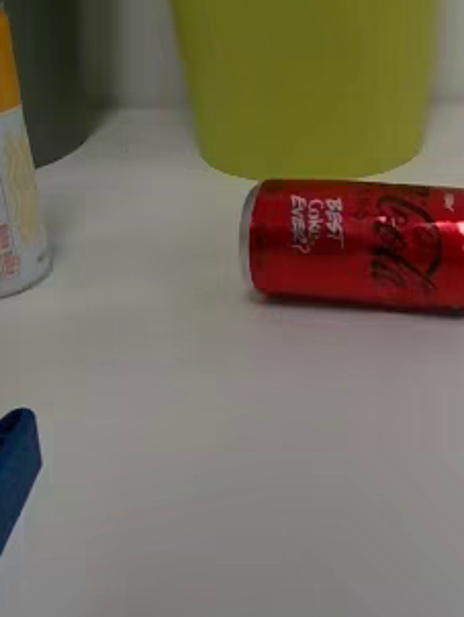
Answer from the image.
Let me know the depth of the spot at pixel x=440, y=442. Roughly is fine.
280 mm
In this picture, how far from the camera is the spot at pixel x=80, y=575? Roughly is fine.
248 mm
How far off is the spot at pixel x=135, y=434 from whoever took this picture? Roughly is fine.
300 mm
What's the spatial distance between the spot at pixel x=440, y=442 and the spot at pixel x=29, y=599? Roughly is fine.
137 mm
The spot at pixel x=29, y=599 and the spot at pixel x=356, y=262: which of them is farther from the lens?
the spot at pixel x=356, y=262
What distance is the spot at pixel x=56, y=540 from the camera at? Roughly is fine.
261 mm
